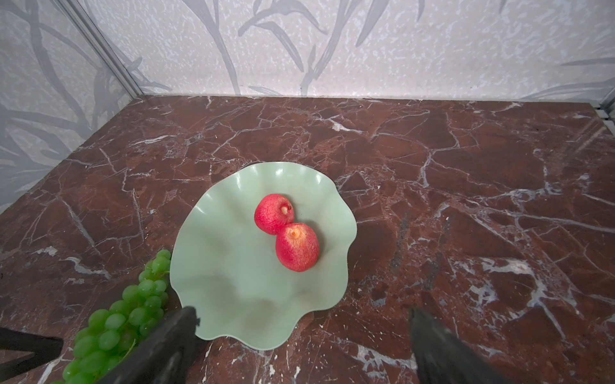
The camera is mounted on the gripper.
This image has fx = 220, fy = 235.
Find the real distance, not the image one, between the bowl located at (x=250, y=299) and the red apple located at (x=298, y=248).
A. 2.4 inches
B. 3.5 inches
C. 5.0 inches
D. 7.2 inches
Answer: B
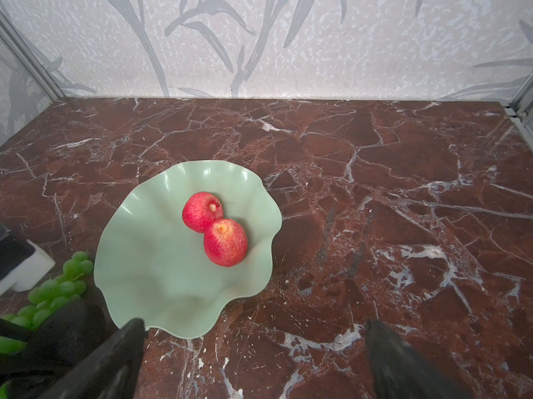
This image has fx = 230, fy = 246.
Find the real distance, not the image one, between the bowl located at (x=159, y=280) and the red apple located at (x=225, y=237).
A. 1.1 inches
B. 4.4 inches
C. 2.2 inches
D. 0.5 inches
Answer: B
